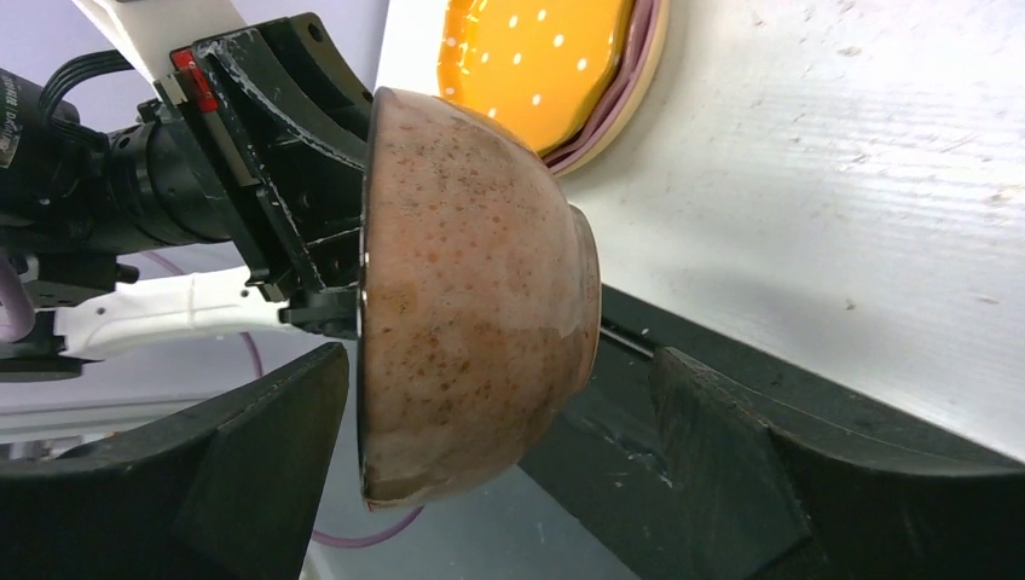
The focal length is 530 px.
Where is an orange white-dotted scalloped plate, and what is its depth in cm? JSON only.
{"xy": [528, 57], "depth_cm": 37.5}
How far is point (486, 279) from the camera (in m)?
0.119
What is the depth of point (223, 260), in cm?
67.6
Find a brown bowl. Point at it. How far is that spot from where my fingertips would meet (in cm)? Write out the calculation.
Where the fingertips would meet: pixel (498, 353), depth ≈ 14.9 cm
Brown bowl: pixel (479, 280), depth ≈ 11.8 cm
Ahead = object depth - fingertip depth = 11.8 - 14.9 = -3.1 cm
Right of the fingertips ≈ -0.4 cm
Down from the fingertips ≈ -2.0 cm
Total distance = √(ahead² + right² + down²) = √((-3.1)² + (-0.4)² + (-2.0)²) = 3.7 cm
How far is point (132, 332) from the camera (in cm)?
42.9
